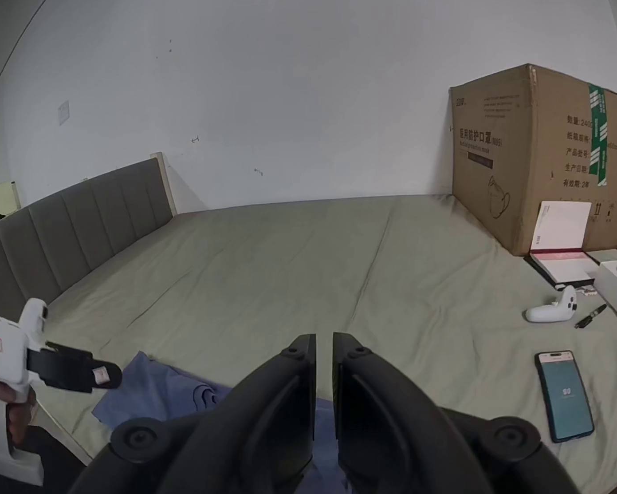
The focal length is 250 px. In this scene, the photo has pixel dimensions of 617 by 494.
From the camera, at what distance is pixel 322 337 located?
0.42m

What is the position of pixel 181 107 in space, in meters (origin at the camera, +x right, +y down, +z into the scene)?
(-0.685, -0.725, 1.090)

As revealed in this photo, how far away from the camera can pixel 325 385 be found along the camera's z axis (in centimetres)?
33.3

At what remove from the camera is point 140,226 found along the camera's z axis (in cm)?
109.3

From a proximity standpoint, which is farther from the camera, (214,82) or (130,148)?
(130,148)

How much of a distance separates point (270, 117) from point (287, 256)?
0.71 m

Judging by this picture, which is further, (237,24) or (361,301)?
(237,24)

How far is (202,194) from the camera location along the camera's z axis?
130.2 centimetres

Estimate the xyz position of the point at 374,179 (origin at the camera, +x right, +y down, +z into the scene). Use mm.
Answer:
(297, -307, 1089)

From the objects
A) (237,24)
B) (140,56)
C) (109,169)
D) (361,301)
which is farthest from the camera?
(109,169)

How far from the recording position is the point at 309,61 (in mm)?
892

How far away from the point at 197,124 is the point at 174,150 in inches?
8.51

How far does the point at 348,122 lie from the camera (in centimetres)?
99.3

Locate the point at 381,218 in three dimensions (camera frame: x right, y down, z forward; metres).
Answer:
(0.260, -0.101, 0.872)

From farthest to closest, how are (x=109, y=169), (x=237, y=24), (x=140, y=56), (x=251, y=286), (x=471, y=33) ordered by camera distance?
(x=109, y=169) → (x=140, y=56) → (x=237, y=24) → (x=471, y=33) → (x=251, y=286)

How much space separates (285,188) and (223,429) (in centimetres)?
119.2

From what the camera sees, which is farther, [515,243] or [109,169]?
[109,169]

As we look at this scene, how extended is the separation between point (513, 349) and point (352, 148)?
0.97 meters

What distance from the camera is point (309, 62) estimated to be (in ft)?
2.94

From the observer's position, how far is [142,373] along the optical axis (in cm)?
34.5

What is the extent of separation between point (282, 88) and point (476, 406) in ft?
4.01

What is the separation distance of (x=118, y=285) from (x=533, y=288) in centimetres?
113.8

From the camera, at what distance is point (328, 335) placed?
1.377ft
